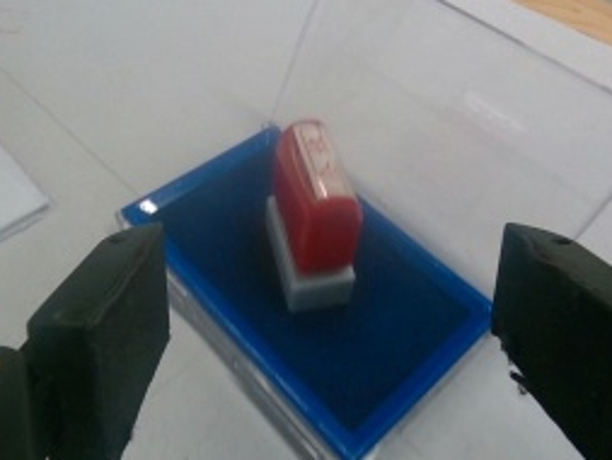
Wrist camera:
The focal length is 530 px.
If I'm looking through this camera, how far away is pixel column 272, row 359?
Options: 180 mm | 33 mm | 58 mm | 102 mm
180 mm

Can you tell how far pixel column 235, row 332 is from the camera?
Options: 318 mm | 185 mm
185 mm

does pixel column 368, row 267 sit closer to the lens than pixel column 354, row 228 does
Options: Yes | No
No

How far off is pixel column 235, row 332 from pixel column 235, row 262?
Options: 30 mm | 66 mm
30 mm

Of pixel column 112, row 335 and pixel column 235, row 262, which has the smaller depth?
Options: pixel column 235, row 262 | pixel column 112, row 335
pixel column 112, row 335

